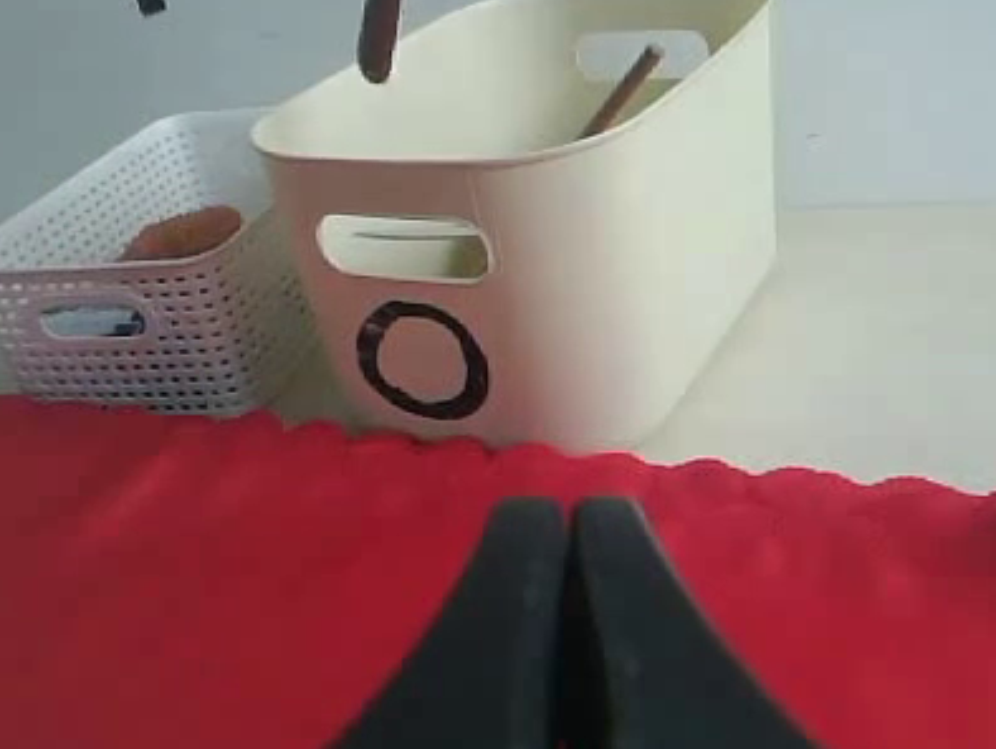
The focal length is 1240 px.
The cloth at [59, 547] lies at roughly 0.470 meters from the camera.
Horizontally, the cloth at [59, 547] is offset from the gripper to the left.
